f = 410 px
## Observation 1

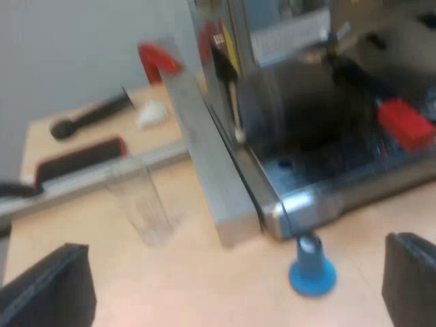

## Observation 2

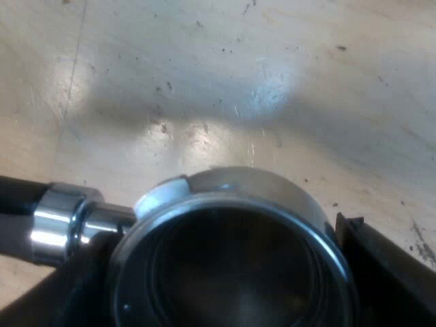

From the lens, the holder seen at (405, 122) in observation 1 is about 32.0cm away.
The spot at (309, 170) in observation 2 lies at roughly 23.5cm from the camera.
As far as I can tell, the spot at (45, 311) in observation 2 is 7.3cm from the camera.
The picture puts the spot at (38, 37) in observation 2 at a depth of 25.4cm.
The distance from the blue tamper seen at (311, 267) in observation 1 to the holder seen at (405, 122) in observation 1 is 17.2cm.
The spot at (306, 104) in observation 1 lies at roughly 54.0cm from the camera.
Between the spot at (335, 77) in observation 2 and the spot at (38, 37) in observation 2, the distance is 17.8cm.
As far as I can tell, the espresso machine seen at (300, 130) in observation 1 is 55.5cm from the camera.
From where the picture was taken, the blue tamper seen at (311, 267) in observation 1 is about 41.6cm away.
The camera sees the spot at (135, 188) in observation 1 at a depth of 45.7cm.
